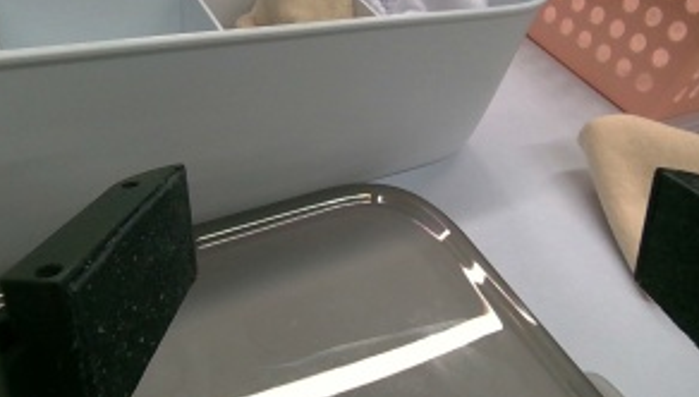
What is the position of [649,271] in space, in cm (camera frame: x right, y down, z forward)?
(5.4, 1.3, 9.2)

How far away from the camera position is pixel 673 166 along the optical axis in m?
0.212

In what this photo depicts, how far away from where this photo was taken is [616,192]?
0.215 meters

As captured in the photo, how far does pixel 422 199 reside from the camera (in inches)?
7.95

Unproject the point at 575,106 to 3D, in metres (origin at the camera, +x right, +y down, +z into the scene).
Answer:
(0.129, -0.052, 0.290)

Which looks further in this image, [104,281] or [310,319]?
[310,319]

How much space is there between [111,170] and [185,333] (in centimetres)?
5.0

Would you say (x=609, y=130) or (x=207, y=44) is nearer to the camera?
(x=207, y=44)

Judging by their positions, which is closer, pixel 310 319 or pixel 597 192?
pixel 310 319

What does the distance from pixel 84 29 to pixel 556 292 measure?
194 millimetres

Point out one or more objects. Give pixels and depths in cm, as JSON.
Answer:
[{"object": "pink basket", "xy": [697, 5], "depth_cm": 24.3}]

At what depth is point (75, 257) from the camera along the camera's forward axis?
66mm

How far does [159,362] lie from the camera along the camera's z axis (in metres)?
0.143

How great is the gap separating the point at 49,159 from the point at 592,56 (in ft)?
0.948

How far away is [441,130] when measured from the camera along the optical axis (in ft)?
0.681

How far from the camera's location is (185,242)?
9.3 centimetres

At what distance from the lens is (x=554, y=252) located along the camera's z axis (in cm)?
20.6

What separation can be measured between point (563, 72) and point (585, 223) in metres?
0.134
